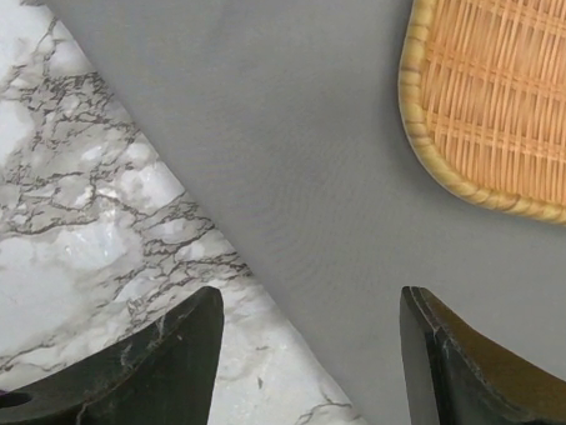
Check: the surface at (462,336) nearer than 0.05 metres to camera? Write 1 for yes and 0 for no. 0
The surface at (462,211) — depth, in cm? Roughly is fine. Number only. 28
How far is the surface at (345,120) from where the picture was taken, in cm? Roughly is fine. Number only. 27
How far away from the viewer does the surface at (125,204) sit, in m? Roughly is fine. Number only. 0.27
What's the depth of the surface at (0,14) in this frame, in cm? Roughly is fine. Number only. 26
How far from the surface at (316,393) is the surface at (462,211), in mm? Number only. 127
